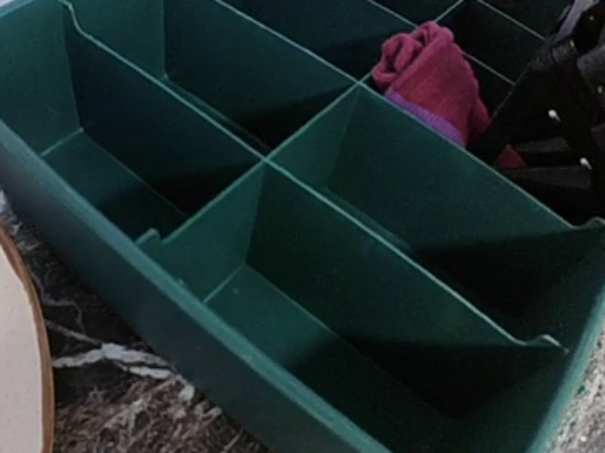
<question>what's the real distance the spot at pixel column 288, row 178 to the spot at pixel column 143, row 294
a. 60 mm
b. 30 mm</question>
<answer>a</answer>
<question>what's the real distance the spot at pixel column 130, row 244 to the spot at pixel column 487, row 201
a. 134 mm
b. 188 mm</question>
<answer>a</answer>
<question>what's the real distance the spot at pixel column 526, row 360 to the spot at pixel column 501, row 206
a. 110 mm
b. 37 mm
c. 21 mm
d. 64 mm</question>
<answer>d</answer>
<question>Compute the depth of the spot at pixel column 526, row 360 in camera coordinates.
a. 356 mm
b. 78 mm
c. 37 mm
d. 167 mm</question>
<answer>d</answer>
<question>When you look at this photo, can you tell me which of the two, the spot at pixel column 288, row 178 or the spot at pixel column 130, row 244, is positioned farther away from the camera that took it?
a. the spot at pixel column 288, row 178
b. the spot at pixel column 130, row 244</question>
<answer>a</answer>
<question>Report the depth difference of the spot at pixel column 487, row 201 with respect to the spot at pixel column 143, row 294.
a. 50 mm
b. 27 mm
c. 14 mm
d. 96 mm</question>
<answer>a</answer>
